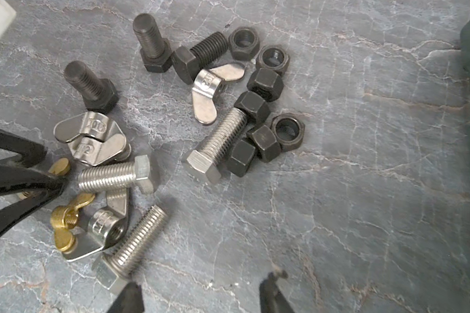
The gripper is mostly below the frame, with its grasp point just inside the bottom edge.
Question: Determine whether the silver bolt at [112, 267] is positioned to the right of the gripper in the frame. (Y/N)
Answer: N

Question: Report the depth value at the silver bolt at [112, 267]. (Unit: inches) Round it. Leave out the unit.
Answer: 6

